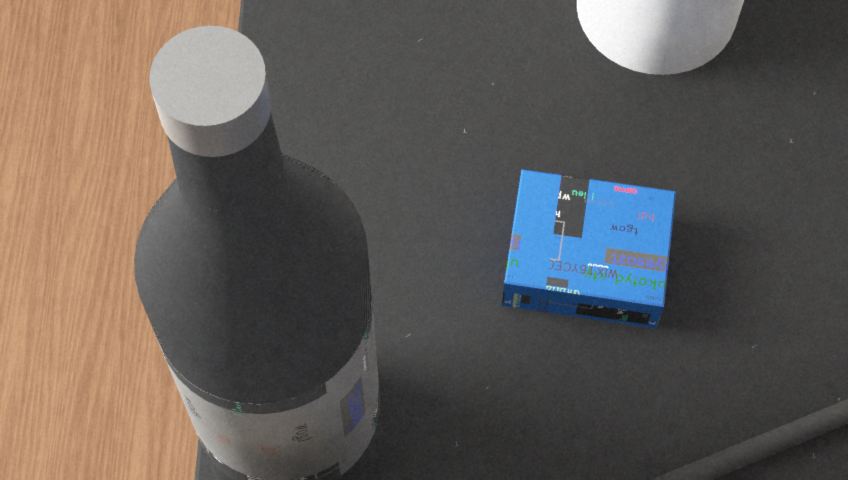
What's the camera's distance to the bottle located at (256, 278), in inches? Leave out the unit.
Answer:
18.7
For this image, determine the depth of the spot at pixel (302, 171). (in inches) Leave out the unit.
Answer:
19.3
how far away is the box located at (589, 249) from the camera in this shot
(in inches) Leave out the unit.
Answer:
27.2
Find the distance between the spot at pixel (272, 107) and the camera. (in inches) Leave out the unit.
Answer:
29.6
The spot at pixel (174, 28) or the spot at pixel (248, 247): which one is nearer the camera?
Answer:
spot at pixel (248, 247)
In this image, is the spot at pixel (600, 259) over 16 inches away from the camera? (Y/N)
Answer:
Y
